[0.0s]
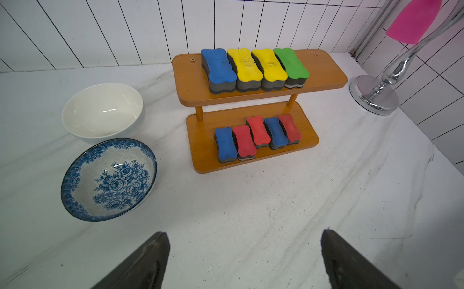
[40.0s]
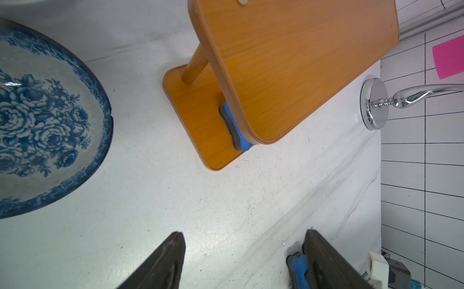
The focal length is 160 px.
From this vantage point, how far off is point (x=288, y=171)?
0.315 m
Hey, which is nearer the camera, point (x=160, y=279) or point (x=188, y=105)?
point (x=160, y=279)
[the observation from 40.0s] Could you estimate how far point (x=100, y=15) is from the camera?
0.170 m
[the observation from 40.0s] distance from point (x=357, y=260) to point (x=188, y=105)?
0.587 m
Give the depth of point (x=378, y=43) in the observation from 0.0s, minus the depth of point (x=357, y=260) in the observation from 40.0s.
0.147 m
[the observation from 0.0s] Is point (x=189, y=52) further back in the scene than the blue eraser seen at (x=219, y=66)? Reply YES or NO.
YES
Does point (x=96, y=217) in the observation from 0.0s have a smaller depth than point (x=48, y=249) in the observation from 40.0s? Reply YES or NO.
NO
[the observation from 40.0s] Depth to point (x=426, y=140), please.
0.506 m
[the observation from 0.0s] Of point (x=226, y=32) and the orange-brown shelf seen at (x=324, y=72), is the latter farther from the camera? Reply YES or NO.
NO
